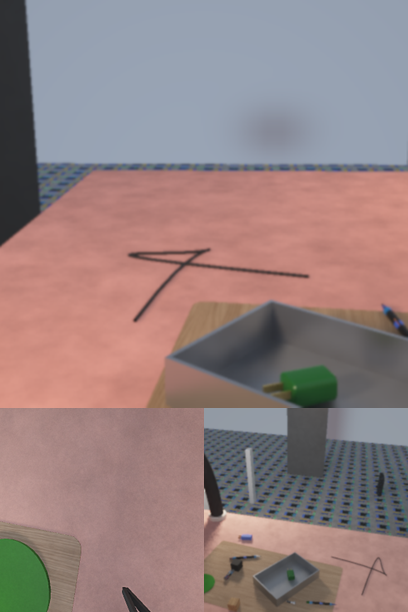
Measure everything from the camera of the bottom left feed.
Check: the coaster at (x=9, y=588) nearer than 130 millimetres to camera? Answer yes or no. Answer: no
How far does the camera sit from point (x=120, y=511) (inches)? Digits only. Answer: 6.9
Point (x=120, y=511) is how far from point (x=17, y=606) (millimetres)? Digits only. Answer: 133
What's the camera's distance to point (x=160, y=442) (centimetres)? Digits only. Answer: 17.2
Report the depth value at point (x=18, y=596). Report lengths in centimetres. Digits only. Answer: 18.4
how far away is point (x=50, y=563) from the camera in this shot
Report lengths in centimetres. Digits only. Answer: 18.4
